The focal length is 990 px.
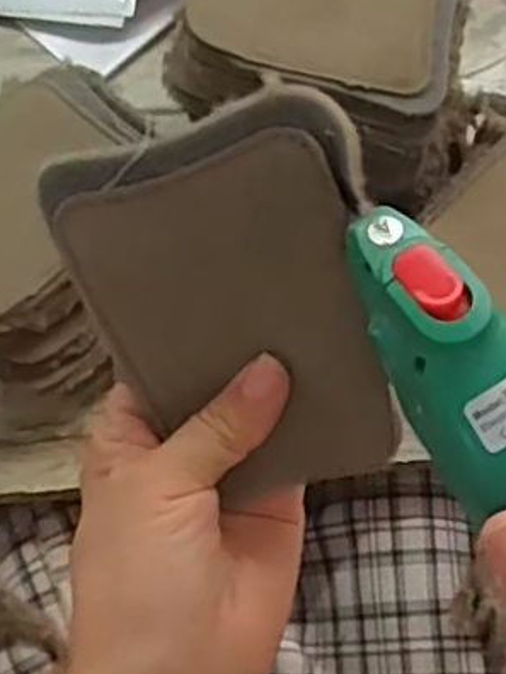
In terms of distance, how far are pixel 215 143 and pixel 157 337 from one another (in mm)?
66

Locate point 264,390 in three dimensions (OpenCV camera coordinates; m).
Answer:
(0.004, 0.017, 0.314)

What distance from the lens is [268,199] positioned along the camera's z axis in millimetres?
292

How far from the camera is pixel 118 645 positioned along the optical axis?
0.955 feet

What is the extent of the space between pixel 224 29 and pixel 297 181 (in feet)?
0.643

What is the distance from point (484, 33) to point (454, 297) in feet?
1.299

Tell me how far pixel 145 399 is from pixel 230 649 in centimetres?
8.3

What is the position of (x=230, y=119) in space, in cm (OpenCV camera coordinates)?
(-0.6, -6.2, 28.4)

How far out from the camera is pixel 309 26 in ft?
1.503

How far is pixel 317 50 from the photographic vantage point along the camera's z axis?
1.493 feet

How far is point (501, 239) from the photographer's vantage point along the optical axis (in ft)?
1.537

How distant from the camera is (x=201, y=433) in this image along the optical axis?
31.2cm

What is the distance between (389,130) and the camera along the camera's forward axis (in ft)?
1.502

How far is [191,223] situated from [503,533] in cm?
12.6

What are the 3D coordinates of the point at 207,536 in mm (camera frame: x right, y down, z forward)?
(-13, 60, 304)

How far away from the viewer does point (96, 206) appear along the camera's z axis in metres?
0.297

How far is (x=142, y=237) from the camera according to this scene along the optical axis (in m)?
0.301

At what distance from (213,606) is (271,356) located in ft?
0.257
